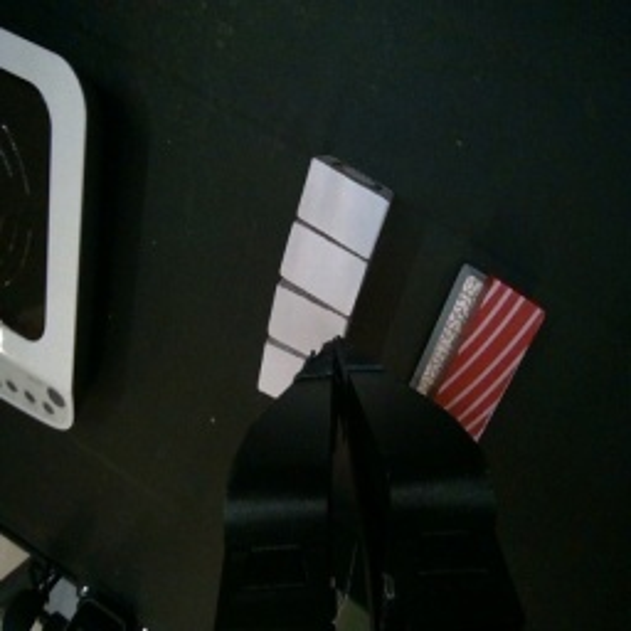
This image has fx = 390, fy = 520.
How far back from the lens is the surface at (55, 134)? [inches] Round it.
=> about 8 inches
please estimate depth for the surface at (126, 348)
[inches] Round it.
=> about 11 inches
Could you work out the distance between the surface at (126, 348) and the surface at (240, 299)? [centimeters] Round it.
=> about 10 centimeters
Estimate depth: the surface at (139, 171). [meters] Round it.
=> about 0.25 meters
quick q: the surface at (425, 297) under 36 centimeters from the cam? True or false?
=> true
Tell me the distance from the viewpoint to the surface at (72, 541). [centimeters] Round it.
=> about 34 centimeters
